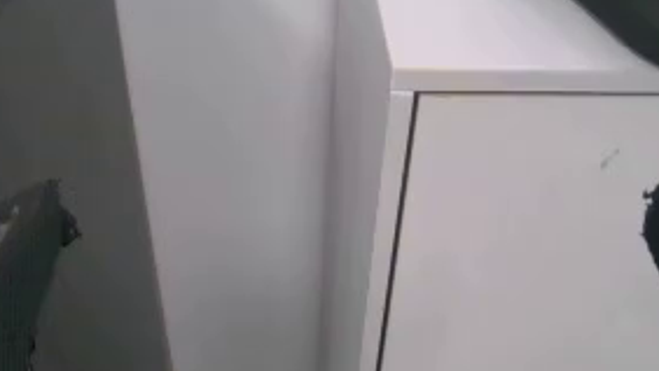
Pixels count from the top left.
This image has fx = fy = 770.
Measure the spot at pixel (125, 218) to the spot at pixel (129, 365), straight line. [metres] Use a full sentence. The Euclidean distance from the spot at pixel (125, 218) to the spot at pixel (129, 365) measures 0.100 m.
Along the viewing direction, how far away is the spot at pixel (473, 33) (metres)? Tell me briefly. The spot at pixel (473, 33) sits 0.263 m from the camera.
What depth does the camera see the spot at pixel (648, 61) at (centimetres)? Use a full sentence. The spot at pixel (648, 61) is at a depth of 25.1 cm.
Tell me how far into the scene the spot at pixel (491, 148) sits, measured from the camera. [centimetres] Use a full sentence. From the lens, the spot at pixel (491, 148) is about 26.1 cm away.
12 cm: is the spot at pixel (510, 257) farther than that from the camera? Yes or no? Yes
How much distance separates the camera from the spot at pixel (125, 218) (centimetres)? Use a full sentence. The distance from the camera to the spot at pixel (125, 218) is 47.8 cm.
